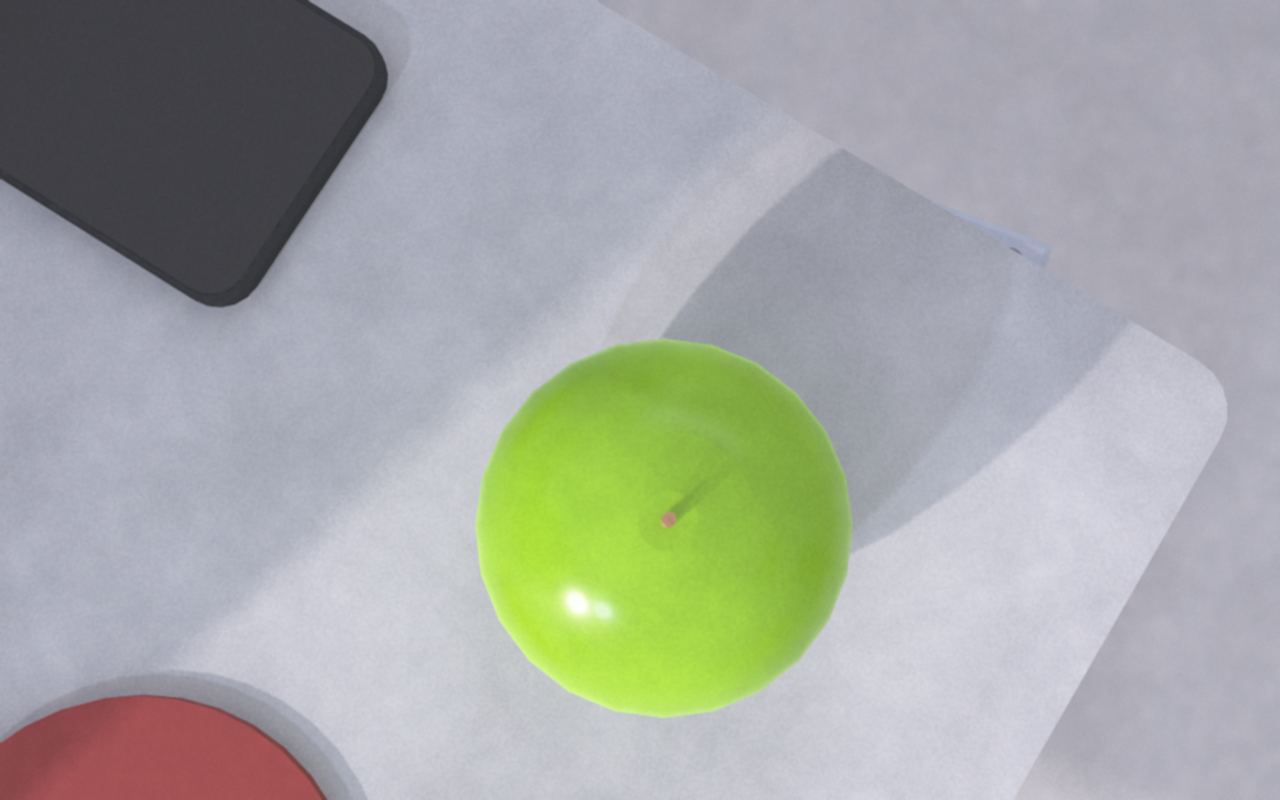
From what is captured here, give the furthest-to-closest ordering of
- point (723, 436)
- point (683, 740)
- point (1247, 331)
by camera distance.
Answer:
1. point (1247, 331)
2. point (683, 740)
3. point (723, 436)

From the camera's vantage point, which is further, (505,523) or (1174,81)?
(1174,81)

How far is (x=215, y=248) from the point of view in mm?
321

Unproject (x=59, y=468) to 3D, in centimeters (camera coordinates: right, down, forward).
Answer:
(-13.3, 1.6, 32.4)

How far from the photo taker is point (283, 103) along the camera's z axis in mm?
325

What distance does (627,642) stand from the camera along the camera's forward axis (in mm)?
257

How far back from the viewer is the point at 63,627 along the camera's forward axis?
320 mm

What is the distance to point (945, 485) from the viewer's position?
1.064 feet

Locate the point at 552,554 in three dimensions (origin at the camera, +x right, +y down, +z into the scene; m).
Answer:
(-0.016, 0.028, 0.258)

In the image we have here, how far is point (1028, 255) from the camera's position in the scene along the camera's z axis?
0.333m

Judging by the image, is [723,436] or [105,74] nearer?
[723,436]

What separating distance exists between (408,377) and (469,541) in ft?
0.133

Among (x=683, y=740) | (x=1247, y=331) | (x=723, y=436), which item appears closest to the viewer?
(x=723, y=436)

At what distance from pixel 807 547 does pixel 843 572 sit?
17 millimetres

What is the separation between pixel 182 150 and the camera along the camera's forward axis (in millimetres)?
324

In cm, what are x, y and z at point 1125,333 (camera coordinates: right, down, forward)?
(11.3, -1.6, 32.8)

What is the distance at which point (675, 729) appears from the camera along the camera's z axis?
0.318 meters

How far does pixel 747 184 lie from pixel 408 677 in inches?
5.45

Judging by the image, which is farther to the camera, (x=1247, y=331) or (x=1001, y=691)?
(x=1247, y=331)

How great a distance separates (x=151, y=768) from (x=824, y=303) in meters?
0.185

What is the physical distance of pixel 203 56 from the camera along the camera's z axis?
1.071 ft

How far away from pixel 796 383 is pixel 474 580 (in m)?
0.087

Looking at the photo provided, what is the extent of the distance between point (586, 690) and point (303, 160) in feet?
0.460
